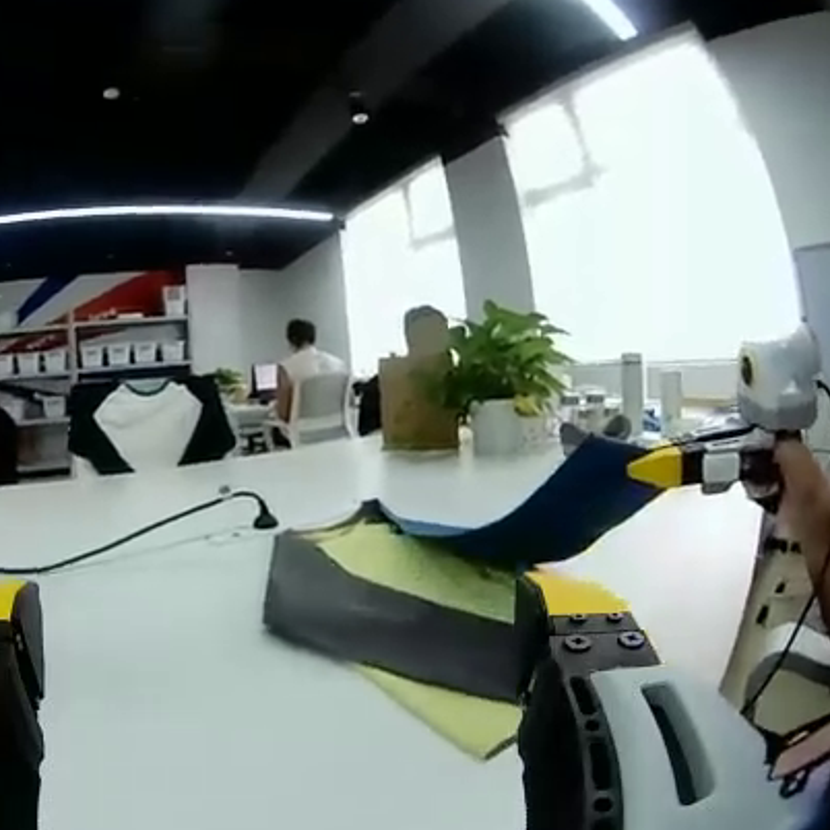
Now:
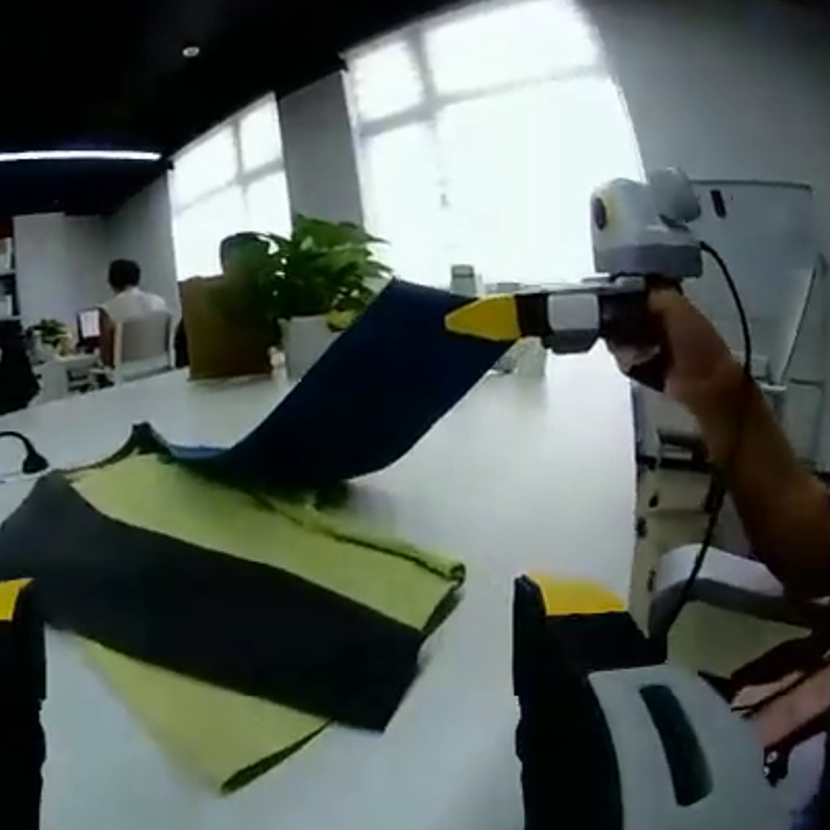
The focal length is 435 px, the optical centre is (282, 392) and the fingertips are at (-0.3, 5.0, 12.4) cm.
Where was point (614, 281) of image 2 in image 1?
[752, 433]
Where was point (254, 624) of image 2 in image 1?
[501, 659]
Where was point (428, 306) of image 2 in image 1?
[616, 452]
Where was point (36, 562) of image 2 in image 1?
[317, 612]
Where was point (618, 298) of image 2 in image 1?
[754, 453]
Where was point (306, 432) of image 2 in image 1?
[523, 530]
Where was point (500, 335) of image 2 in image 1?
[667, 483]
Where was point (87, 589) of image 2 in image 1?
[363, 633]
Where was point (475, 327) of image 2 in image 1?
[649, 475]
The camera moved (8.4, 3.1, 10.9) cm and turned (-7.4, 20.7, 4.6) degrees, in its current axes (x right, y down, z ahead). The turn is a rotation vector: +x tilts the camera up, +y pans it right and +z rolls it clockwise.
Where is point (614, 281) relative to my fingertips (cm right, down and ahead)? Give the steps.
Match in image 1: (752, 433)
Lens distortion: too large to triangulate
Depth: about 20.9 cm
Right of the camera: about 20.9 cm
Down from the camera: about -7.0 cm
From the fingertips = (right, down, depth) - fingertips = (20.9, -7.0, 20.9) - (-0.3, 5.0, 12.4) = (21.2, -12.0, 8.5) cm
Between the fingers? no
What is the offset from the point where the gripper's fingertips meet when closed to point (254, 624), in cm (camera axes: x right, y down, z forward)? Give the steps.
Match in image 1: (501, 659)
Lens distortion: too large to triangulate
Depth: about 19.6 cm
Right of the camera: about -1.4 cm
Down from the camera: about 11.7 cm
From the fingertips = (right, down, depth) - fingertips = (-1.4, 11.7, 19.6) - (-0.3, 5.0, 12.4) = (-1.1, 6.7, 7.2) cm
Between the fingers? no
